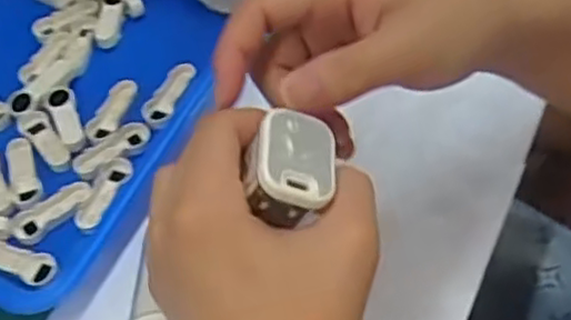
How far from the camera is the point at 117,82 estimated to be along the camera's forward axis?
0.477 metres

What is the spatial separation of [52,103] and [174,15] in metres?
0.106

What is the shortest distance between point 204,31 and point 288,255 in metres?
0.271

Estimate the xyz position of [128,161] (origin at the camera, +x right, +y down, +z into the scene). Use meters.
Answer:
(-0.096, 0.001, 0.442)

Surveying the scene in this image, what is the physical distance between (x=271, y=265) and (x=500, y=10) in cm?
15.3

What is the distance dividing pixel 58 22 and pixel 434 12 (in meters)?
0.305

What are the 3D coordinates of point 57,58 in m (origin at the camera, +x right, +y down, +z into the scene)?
(-0.155, -0.069, 0.488)

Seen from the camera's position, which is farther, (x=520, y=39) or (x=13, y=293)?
(x=13, y=293)

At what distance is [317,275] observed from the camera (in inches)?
10.21

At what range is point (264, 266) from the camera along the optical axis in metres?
0.256

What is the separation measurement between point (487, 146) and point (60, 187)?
0.833 ft

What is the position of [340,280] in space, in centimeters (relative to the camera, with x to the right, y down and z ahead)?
(1.9, 4.2, 26.1)

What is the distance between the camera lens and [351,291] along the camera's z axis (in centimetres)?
26.2

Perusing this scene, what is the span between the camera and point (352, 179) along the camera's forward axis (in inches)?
11.14

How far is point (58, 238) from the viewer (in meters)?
0.410

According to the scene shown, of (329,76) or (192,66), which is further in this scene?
(192,66)

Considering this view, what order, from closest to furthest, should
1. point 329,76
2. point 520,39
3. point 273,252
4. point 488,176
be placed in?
point 273,252 → point 329,76 → point 520,39 → point 488,176

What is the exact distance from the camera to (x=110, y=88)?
48.0cm

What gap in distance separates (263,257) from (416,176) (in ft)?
0.652

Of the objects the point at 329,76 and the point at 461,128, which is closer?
the point at 329,76

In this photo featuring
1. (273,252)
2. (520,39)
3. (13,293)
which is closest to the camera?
(273,252)

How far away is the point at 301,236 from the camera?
0.873 feet

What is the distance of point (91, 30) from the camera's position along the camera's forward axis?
51.2 cm
